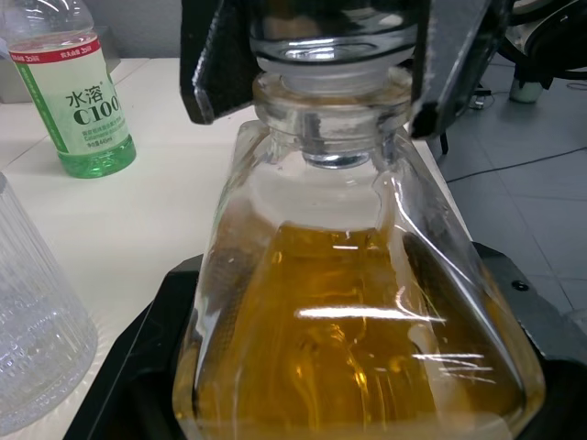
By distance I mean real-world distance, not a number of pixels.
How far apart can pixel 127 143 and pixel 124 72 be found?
28.7cm

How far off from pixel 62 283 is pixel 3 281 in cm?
3.6

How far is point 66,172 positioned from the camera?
1.030 feet

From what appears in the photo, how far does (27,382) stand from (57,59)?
0.721 ft

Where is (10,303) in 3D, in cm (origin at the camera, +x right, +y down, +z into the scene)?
(-10.1, 3.1, 12.7)

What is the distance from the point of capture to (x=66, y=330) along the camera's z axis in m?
0.157

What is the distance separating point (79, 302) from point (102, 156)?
16.7 cm

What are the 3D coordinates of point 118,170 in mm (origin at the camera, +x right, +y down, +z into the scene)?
(-154, -42, 316)

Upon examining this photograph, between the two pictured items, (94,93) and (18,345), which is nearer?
(18,345)

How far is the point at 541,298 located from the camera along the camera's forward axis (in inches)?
2.50

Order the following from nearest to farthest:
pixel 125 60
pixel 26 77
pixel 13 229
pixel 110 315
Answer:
pixel 13 229 → pixel 110 315 → pixel 26 77 → pixel 125 60

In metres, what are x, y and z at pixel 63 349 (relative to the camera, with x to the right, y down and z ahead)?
(-0.100, 0.057, 0.156)

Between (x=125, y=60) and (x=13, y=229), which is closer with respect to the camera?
(x=13, y=229)

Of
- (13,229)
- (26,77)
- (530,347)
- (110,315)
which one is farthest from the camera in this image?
(26,77)

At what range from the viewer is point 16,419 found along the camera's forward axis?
0.145 metres

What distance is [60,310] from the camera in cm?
15.2

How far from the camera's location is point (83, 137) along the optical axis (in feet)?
0.934

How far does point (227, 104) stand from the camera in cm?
6.2

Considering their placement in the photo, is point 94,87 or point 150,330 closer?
point 150,330

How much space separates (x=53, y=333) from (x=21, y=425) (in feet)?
0.132

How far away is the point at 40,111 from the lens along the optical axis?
27.1cm

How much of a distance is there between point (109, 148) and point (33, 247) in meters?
0.184

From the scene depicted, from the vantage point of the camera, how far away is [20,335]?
0.134m
